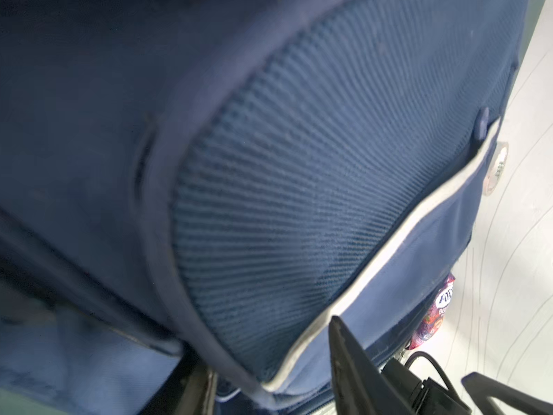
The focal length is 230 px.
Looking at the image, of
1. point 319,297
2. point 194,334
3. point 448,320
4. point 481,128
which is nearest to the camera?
point 194,334

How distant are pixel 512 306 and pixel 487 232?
0.150 meters

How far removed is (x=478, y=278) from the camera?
553 millimetres

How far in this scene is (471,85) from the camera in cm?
10.5

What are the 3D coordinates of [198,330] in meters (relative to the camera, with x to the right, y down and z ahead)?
(-0.024, 0.035, 0.073)

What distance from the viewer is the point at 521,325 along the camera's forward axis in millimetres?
497

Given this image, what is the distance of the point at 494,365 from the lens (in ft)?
1.729

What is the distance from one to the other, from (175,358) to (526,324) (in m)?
0.714

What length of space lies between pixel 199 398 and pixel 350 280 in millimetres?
74

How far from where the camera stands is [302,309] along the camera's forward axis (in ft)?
0.324

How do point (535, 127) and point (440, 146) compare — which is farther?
point (535, 127)

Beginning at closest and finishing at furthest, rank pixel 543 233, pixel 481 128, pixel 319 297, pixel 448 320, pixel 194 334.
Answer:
pixel 194 334 → pixel 319 297 → pixel 481 128 → pixel 543 233 → pixel 448 320

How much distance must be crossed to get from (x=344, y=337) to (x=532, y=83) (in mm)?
720

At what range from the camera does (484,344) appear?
1.774 ft

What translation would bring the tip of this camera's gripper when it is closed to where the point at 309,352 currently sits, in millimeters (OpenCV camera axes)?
(17, 14, 12)

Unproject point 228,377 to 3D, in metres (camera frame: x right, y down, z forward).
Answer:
(-0.017, 0.055, 0.082)

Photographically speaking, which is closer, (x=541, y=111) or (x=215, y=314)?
(x=215, y=314)

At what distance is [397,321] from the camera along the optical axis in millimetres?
170

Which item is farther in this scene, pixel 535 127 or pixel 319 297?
pixel 535 127

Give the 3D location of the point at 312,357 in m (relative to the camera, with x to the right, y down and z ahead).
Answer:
(0.017, 0.066, 0.112)

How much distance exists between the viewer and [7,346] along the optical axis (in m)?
0.065

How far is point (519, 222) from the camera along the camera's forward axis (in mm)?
504

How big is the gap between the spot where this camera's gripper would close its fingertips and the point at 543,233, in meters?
0.664

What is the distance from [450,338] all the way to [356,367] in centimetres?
71.2

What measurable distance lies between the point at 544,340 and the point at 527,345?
29mm

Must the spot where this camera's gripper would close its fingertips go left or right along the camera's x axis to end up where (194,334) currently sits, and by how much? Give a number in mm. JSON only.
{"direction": "left", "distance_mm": 24}

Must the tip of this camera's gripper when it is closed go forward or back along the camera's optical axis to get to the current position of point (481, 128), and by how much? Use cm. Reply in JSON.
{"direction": "forward", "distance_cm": 2.9}
